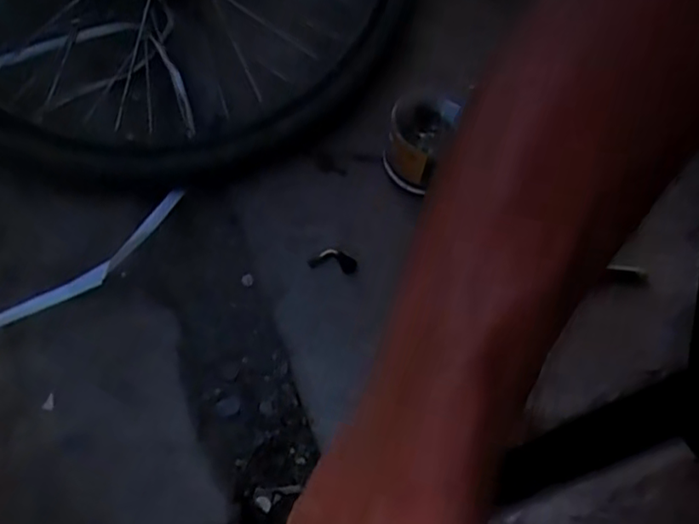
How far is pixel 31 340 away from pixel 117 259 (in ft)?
0.345

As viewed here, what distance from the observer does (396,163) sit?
0.611 meters

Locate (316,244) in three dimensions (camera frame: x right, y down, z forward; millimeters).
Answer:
(-32, -17, 607)

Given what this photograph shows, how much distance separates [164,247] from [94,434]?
7.37 inches

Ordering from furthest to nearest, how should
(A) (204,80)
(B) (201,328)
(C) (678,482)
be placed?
(A) (204,80), (B) (201,328), (C) (678,482)

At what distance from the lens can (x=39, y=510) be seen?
512 mm

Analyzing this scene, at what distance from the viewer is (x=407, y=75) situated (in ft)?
2.190

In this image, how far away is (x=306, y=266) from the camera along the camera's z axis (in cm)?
60.2

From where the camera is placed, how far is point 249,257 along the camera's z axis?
2.031 ft

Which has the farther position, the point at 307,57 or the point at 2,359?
the point at 307,57

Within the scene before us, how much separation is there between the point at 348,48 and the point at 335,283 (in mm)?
250

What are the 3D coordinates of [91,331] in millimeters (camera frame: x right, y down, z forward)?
(-231, 62, 566)

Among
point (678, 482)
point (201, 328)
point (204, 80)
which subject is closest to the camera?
point (678, 482)

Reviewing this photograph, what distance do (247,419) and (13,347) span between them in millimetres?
218

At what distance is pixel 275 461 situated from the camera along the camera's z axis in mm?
573

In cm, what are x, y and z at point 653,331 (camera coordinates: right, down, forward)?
(28.2, 6.4, 60.1)

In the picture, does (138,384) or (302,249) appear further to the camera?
(302,249)

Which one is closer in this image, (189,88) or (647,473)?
(647,473)

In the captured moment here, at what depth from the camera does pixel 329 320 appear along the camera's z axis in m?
0.587

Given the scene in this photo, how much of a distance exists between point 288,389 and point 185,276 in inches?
5.88

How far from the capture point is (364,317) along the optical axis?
59.3 cm

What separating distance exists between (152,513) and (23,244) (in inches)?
10.93

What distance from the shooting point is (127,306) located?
0.579 meters
